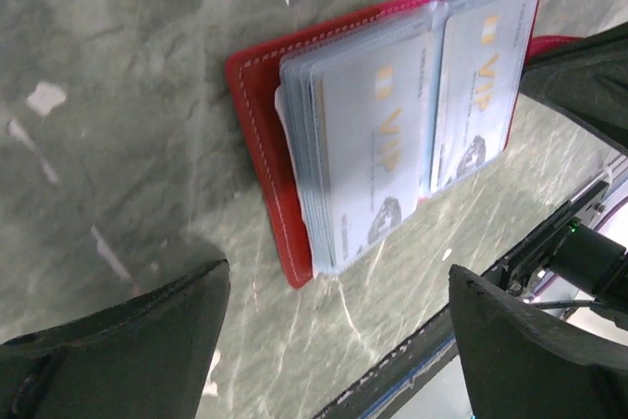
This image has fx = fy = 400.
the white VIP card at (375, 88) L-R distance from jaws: 1.3 cm to the right.
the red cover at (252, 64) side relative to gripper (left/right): Left.
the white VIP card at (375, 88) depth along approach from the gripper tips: 4.2 cm.
